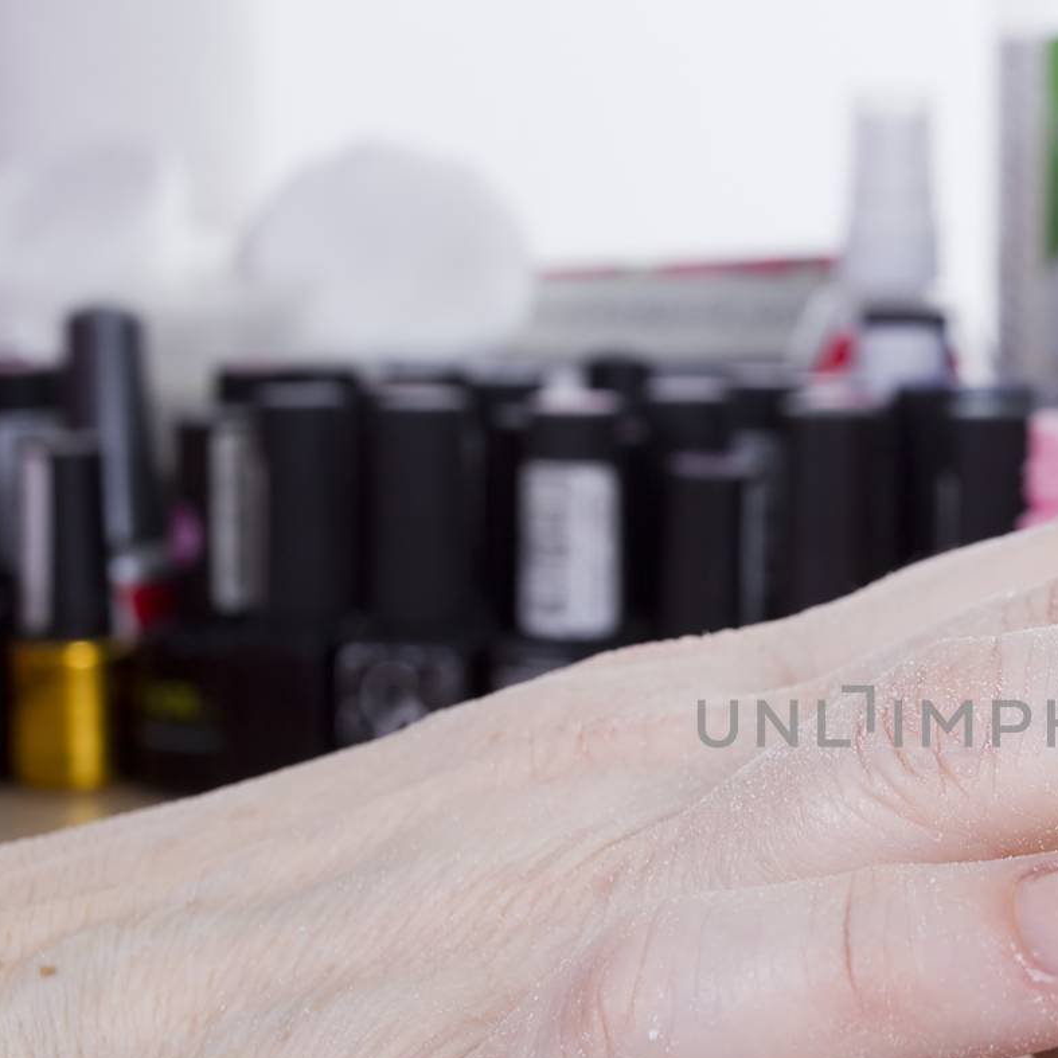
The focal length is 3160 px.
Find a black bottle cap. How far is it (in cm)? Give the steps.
Position in the image: (574, 520)
Opposite edges: (572, 641), (578, 391)
Size in pixels = √((578 - 572)² + (641 - 391)²) = 250 px
Actual size ≈ 5.1 cm
Depth = focal length · actual size / size in pixels = 3160 · 5.1 / 250 = 64.5 cm
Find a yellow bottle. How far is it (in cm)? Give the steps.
Position in the image: (61, 624)
Opposite edges: (61, 788), (65, 440)
Size in pixels = √((65 - 61)² + (788 - 440)²) = 348 px
Actual size ≈ 7.3 cm
Depth = focal length · actual size / size in pixels = 3160 · 7.3 / 348 = 66.3 cm
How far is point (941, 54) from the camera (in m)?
0.888
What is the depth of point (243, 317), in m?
0.761
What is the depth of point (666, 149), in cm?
89.6
